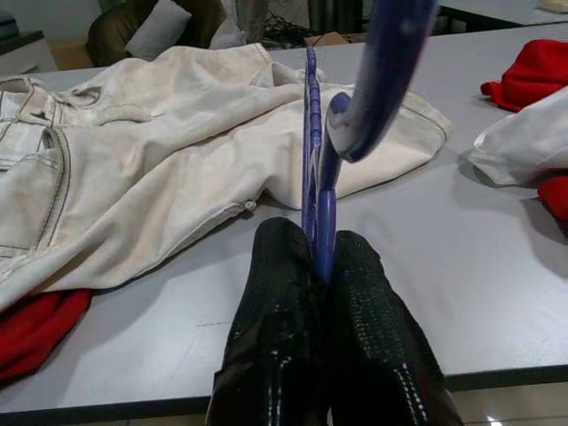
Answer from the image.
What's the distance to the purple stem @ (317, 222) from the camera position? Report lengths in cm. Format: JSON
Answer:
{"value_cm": 7.6}
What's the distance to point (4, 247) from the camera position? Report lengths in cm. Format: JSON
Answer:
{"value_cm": 20.3}
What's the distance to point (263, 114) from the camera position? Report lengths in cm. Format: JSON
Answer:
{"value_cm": 35.9}
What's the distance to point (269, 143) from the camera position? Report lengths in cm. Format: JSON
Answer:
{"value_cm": 29.7}
